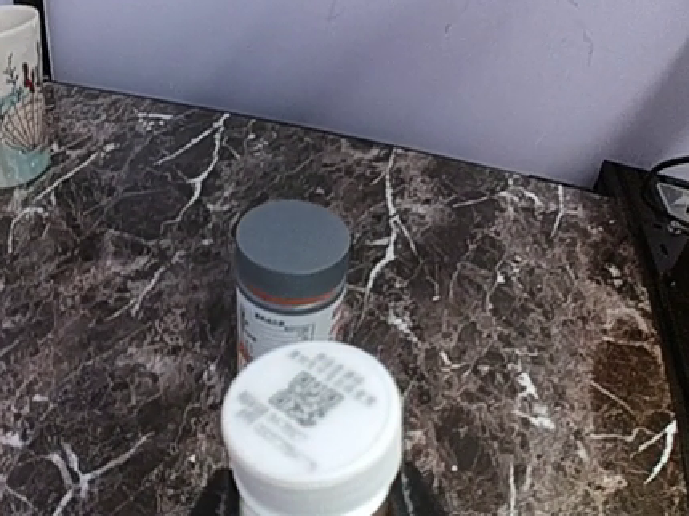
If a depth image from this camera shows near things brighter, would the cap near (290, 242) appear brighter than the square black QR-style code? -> No.
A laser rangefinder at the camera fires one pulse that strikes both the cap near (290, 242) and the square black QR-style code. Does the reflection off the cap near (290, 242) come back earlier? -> No.
